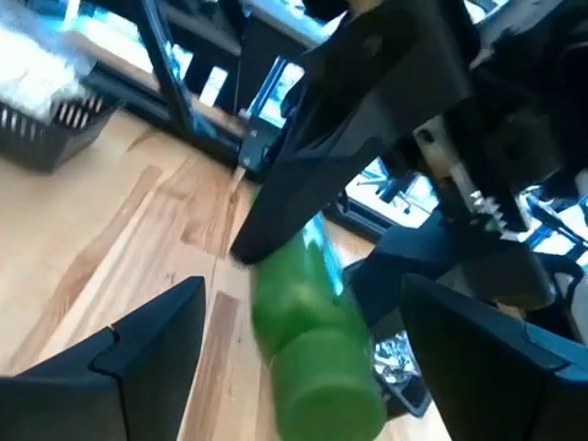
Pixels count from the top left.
### How far forward is the black basket seen at <37, 142>, measured from the fingertips along where the gripper points? Use a full sentence.
Depth-wise, along the approach, the black basket seen at <37, 142> lies in front of the fingers by 0.202 m.

### Relative to my fingertips, how far to the side is the black basket seen at <37, 142>? Use a full sentence.
Laterally, the black basket seen at <37, 142> lies away from the gripper tips by 0.188 m left.

### What's the lateral misalignment of the bright green bottle relative to the jaws? Use a full sentence.
The left-right offset of the bright green bottle with respect to the end effector is 0.003 m left.

